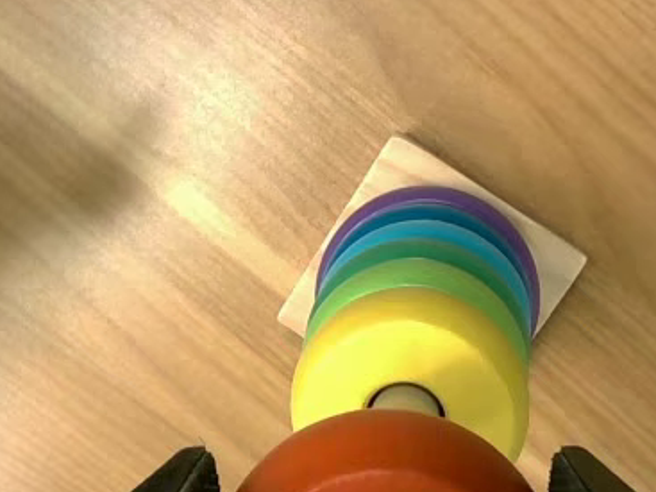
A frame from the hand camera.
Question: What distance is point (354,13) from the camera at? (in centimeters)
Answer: 26.1 centimeters

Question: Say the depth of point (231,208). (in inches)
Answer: 11.1 inches

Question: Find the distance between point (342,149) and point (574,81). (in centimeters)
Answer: 9.1 centimeters

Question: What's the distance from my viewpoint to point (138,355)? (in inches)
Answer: 11.8 inches

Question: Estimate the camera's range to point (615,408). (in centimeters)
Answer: 26.8 centimeters

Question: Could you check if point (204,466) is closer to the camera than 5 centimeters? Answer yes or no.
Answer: no

